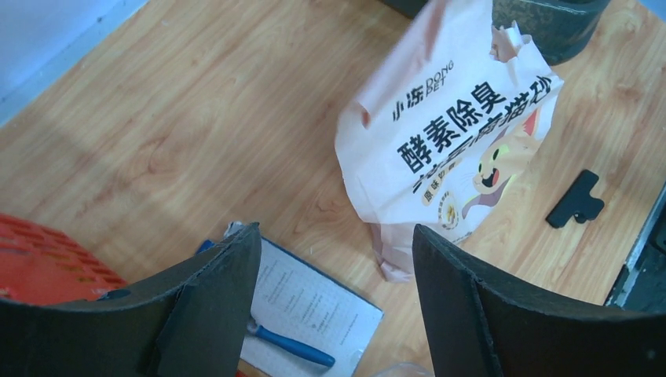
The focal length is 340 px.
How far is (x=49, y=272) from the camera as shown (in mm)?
241

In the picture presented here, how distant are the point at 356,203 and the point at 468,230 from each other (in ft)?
0.538

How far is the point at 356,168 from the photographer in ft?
0.727

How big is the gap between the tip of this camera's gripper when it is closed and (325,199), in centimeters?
26.5

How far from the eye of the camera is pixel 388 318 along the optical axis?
39.9 centimetres

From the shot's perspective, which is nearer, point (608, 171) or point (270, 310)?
point (270, 310)

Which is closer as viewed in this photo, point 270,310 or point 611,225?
point 270,310

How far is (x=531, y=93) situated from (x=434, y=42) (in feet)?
0.342

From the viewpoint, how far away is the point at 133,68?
1.335ft

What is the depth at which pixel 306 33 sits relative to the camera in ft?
1.473

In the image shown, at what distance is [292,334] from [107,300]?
0.306 metres

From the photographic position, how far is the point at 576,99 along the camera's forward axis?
0.494 metres

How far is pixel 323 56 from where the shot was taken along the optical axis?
447 mm

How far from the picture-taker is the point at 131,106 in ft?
1.309

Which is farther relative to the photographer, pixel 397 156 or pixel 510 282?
pixel 397 156

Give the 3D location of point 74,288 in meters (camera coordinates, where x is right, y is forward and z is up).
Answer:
(-0.194, 0.246, -0.071)

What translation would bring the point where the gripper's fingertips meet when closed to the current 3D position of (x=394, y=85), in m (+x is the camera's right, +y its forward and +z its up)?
(0.038, 0.072, 0.087)

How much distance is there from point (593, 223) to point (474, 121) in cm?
33.3

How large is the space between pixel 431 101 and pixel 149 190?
1.057ft

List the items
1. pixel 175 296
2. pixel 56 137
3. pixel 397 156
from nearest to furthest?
pixel 175 296 < pixel 397 156 < pixel 56 137

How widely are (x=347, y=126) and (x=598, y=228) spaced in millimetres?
443

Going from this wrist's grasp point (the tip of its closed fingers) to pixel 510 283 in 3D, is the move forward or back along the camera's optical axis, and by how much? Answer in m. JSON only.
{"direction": "back", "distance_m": 0.061}

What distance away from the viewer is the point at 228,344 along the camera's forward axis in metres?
0.107

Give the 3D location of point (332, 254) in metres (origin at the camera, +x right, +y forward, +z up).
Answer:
(-0.008, 0.403, -0.074)

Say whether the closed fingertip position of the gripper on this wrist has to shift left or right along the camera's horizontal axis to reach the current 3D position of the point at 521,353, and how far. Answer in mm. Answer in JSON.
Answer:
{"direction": "right", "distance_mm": 35}

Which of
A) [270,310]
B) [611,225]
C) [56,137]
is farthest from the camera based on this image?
[611,225]

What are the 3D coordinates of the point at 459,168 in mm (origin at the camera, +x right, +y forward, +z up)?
(105, 295, 20)
